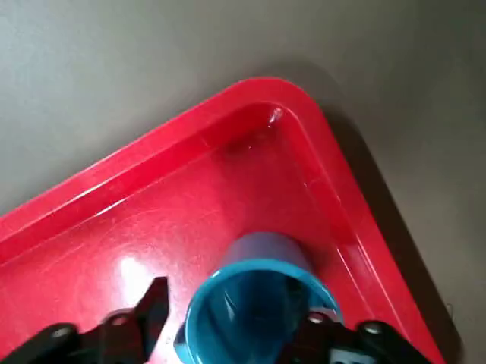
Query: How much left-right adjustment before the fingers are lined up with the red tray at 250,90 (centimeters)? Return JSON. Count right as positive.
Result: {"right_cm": 1.2}
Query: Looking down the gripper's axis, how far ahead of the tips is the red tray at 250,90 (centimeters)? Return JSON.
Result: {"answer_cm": 2.1}
